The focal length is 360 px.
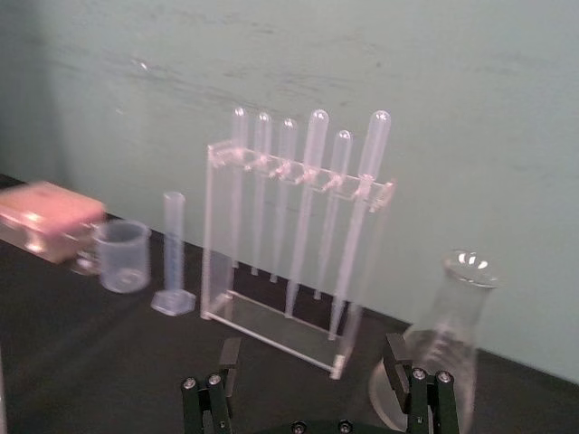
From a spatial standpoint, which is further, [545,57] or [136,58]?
[136,58]

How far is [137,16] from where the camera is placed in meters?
0.71

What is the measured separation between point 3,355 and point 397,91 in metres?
0.59

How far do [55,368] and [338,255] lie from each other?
1.505ft

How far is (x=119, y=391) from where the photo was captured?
11.61 inches

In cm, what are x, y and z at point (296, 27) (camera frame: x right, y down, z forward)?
(0.5, -32.8, 59.5)

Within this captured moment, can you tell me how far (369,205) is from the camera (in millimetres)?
271

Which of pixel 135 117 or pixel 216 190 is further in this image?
pixel 135 117

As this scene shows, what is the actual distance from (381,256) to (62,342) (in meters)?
0.52

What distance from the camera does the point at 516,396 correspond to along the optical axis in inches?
13.42

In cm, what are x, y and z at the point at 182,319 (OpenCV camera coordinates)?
(-11.8, 10.3, 37.7)

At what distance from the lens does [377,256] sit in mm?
682

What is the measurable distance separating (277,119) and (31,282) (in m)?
0.46

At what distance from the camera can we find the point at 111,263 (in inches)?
14.96

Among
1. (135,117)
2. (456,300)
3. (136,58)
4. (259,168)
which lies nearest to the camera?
(456,300)

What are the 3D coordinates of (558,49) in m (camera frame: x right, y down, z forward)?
(0.348, -0.228, 0.464)

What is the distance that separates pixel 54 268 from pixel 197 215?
1.434 feet

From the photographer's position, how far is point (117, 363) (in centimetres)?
31.8

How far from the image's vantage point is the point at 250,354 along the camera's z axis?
1.137 ft

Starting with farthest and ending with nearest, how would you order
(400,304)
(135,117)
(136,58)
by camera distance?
(135,117) → (136,58) → (400,304)

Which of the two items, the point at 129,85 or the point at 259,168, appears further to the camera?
the point at 129,85

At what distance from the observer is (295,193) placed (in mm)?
677

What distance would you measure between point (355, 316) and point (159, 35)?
2.221ft
